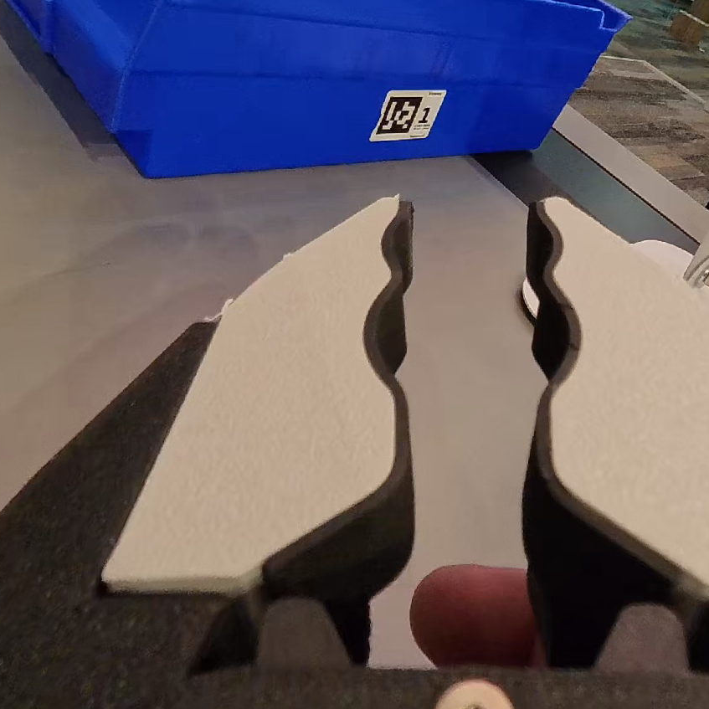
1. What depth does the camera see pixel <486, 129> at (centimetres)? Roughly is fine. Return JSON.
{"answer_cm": 38}
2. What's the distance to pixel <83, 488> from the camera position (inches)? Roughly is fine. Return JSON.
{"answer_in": 3}
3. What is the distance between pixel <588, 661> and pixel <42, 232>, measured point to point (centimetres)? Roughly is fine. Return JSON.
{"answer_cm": 22}
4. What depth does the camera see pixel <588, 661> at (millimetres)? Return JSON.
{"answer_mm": 167}
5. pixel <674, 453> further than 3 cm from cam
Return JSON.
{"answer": true}
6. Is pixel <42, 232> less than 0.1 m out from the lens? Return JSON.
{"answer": false}
